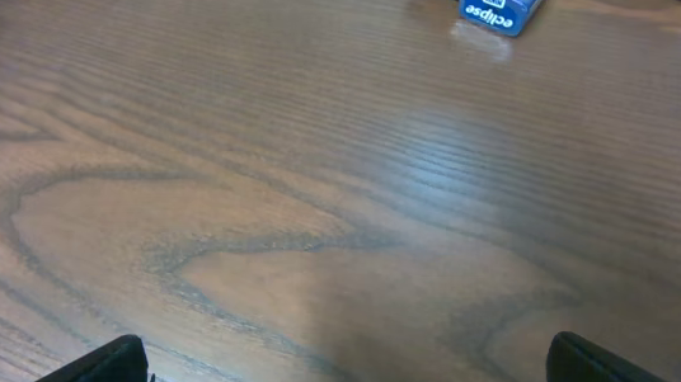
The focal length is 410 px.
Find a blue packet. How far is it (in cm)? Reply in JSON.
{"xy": [498, 8], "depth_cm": 23.2}
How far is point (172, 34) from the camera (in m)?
0.256
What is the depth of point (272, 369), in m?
0.170
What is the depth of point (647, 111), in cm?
21.7
